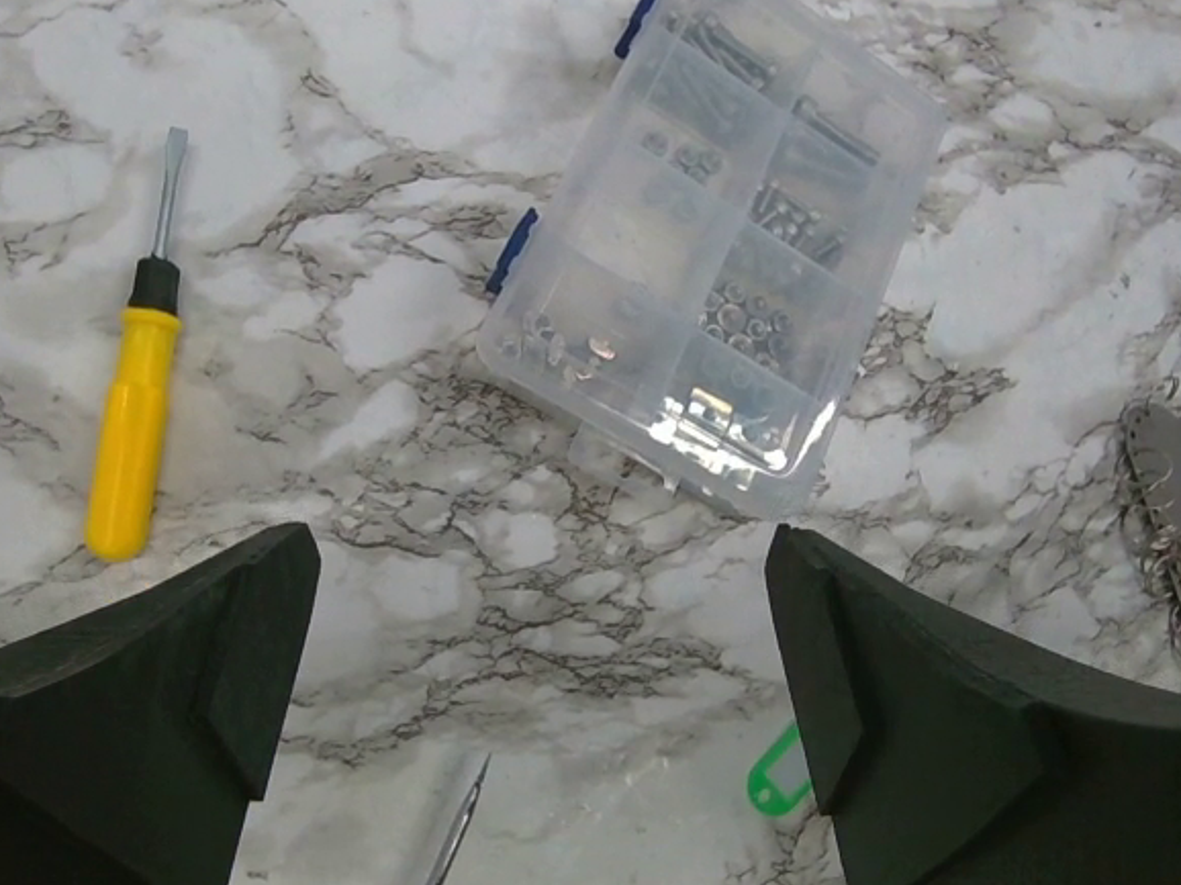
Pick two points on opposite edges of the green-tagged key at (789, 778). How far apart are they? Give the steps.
Physical span: about 2.5 cm
Endpoints: (763, 754), (807, 794)
Span in the image = sqrt((807 - 763)^2 + (794 - 754)^2) = 59 px
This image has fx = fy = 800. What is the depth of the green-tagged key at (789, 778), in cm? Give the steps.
Distance = focal length * physical span / span in the image = 800 * 2.5 / 59 = 33.9 cm
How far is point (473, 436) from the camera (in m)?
0.31
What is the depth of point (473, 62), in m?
0.33
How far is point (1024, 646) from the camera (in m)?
0.09
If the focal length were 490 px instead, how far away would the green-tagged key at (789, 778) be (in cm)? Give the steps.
Distance = focal length * physical span / span in the image = 490 * 2.5 / 59 = 20.8 cm
